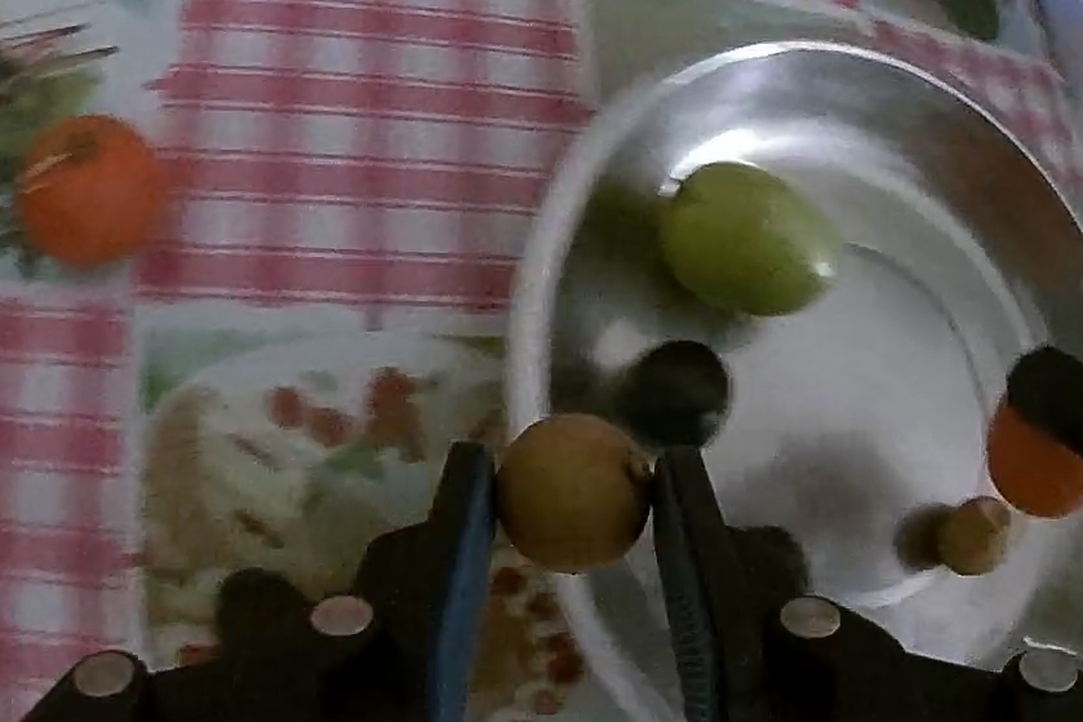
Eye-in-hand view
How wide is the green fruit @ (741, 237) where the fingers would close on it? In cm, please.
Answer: 4.7 centimetres.
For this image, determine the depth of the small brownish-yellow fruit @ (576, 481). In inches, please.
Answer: 4.2 inches.
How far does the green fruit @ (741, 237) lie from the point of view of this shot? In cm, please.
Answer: 19.5 centimetres.
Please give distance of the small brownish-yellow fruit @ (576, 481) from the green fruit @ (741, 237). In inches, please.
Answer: 4.1 inches.
